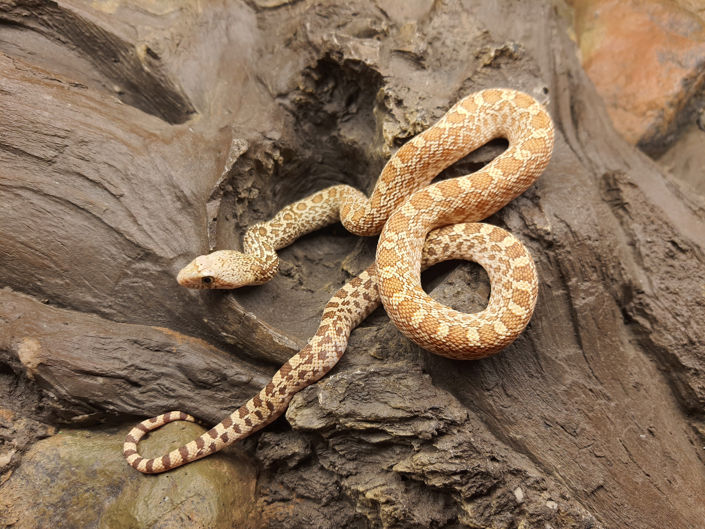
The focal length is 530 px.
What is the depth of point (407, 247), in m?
0.216
